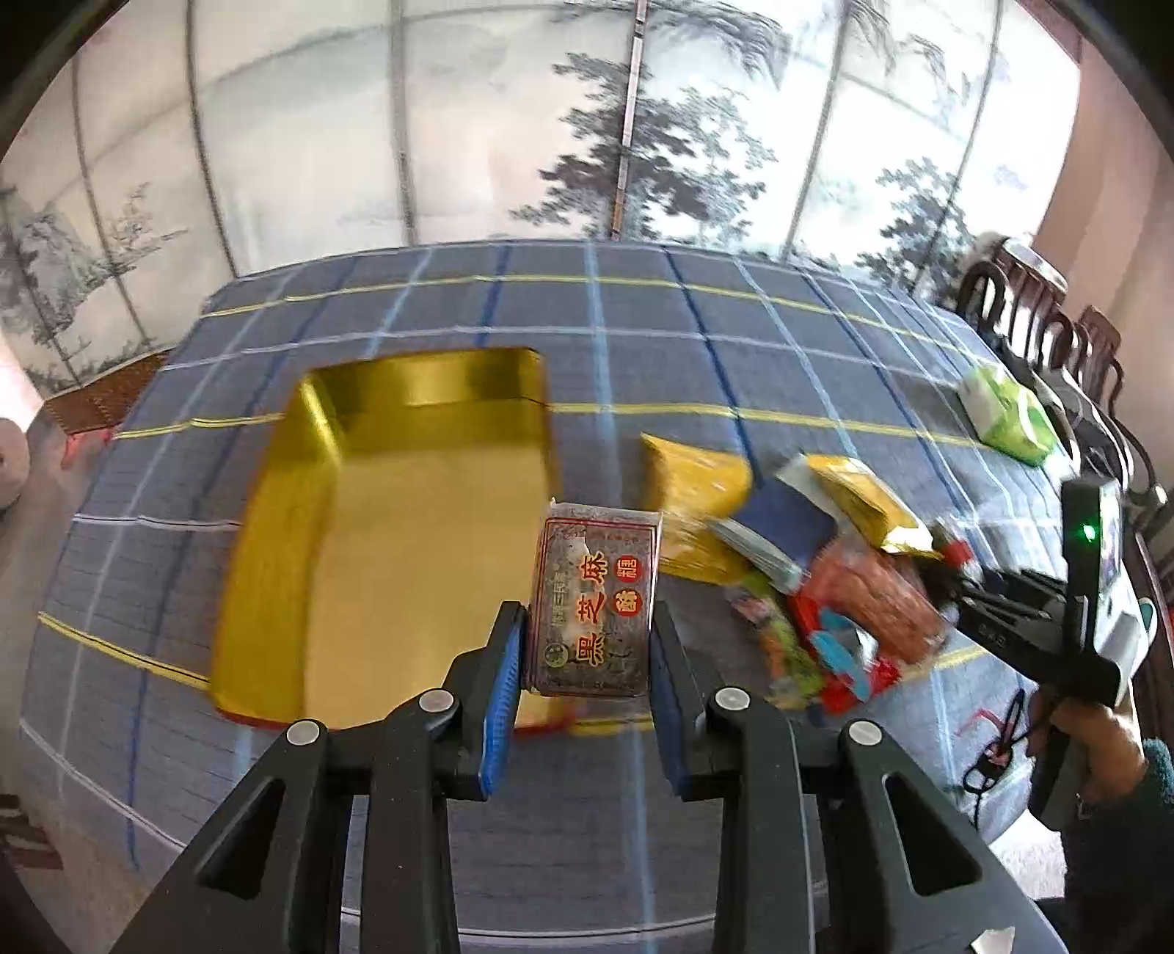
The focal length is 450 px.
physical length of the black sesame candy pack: 4.8 cm
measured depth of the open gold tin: 25.1 cm
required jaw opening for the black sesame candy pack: 3.0 cm
